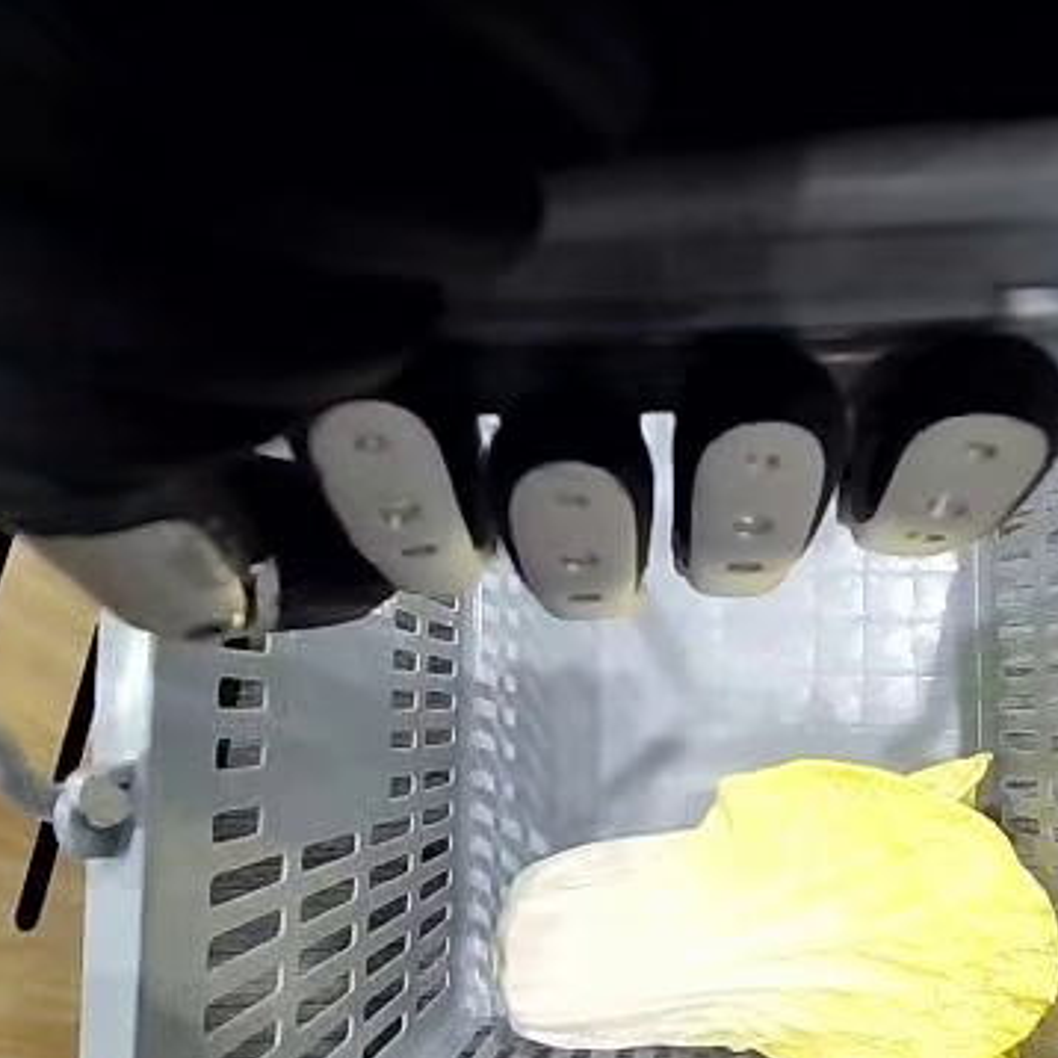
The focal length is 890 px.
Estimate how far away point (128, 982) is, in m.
0.177
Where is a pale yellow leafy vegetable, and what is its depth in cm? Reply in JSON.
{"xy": [843, 923], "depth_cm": 31.4}
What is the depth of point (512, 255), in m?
0.068
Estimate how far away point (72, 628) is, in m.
0.496
